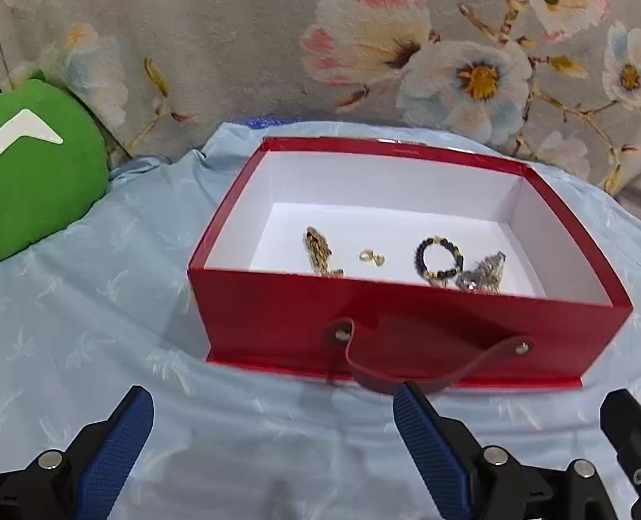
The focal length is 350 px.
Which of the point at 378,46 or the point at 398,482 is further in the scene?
the point at 378,46

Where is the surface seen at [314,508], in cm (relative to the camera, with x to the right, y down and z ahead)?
(0.1, 14.1, 16.3)

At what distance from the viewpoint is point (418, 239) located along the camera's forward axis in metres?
0.381

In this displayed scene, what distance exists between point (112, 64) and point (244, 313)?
0.455m

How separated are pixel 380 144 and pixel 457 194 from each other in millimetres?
114

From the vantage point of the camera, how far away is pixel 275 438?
200mm

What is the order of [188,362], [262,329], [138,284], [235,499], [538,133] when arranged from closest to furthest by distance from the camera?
1. [235,499]
2. [262,329]
3. [188,362]
4. [138,284]
5. [538,133]

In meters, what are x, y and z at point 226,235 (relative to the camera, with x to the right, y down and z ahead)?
(-0.073, -0.020, 0.267)

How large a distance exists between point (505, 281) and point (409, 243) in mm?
114

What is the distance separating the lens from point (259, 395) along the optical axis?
0.736 feet

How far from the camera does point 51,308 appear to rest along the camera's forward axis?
27.8cm

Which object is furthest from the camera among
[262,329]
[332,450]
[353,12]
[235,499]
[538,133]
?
[538,133]

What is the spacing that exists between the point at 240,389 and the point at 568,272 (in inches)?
12.45

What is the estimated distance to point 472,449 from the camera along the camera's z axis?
7.4 cm

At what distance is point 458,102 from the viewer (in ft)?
1.514

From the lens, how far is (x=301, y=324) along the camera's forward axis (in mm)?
214

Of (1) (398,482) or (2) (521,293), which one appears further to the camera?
(2) (521,293)

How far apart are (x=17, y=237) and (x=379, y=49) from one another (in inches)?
22.40

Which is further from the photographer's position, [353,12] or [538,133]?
[538,133]

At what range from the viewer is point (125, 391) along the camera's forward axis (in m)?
0.217

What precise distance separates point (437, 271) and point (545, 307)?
0.156 m

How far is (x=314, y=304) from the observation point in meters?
0.202

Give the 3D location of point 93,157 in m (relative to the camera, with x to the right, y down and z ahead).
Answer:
(-0.347, -0.170, 0.444)
